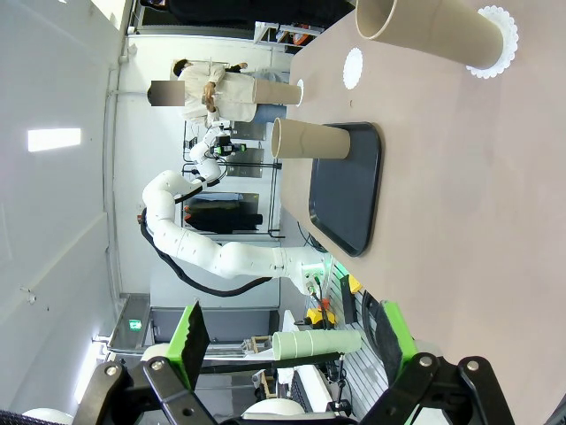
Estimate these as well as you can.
Quick one: depth of the spot at pixel (158, 236) (m)?

1.1 meters.

Quick one: depth of the spot at pixel (98, 281) (m)?

3.6 meters.

Quick one: depth of the spot at pixel (72, 148) (m)?

2.7 meters.

Quick one: depth of the spot at pixel (31, 235) (m)?

2.0 meters.

Quick one: depth of the spot at pixel (248, 46) (m)?

4.0 meters.

Quick one: depth of the spot at pixel (44, 73) (m)?

1.9 meters.

Not the pixel distance, the real one: how far is the spot at pixel (158, 236) from the spot at pixel (538, 165) (m)?

1.1 meters.

